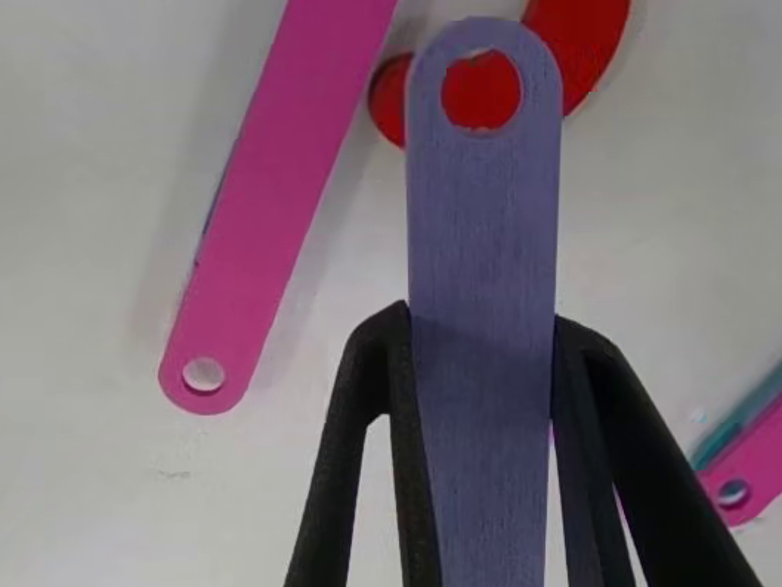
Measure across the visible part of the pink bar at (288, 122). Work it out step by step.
True span ≈ 2.0 cm
Edge pixels: (249, 108), (342, 142)
Span in the image = √((342 − 249)² + (142 − 108)²) = 99 px
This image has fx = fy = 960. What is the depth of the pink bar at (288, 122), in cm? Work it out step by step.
Distance from the camera = focal length × true span / span in the image = 960 × 2.0 / 99 = 19.4 cm
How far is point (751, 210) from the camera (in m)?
0.22
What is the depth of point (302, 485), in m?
0.24
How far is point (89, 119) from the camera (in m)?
0.20
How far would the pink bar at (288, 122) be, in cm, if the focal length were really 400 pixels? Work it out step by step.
Distance from the camera = focal length × true span / span in the image = 400 × 2.0 / 99 = 8.1 cm
